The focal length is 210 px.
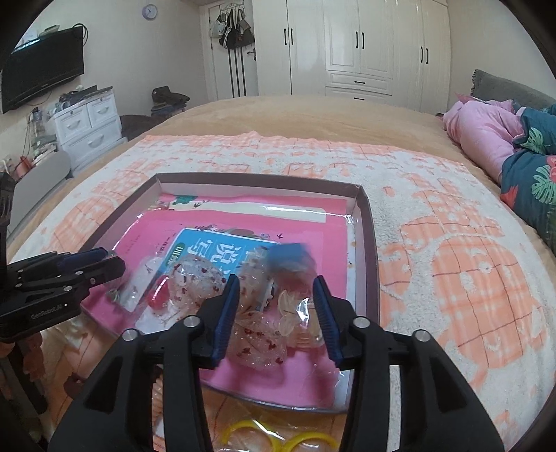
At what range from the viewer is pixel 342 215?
24.7 centimetres

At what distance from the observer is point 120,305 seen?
152mm

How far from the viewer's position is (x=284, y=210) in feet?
0.84

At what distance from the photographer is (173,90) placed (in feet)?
6.66

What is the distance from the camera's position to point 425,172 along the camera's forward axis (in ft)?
1.13

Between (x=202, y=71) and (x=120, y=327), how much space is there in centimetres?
353.4

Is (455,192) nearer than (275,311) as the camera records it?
No

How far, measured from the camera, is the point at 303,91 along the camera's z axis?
82.79 inches

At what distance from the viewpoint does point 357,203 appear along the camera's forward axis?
23.3cm

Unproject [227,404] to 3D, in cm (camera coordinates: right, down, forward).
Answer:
(-3.3, 12.1, 10.6)

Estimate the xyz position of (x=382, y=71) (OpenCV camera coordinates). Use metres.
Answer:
(1.195, -1.772, 1.688)

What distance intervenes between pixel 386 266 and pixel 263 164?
26.6cm

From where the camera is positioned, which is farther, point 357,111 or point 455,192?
point 357,111

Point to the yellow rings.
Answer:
[272,441]

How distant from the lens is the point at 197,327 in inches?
2.81

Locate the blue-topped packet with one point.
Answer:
(290, 259)

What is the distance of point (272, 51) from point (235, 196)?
2515 millimetres

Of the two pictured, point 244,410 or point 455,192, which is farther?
point 455,192

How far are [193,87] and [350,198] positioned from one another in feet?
10.39

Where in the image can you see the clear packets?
(257, 327)
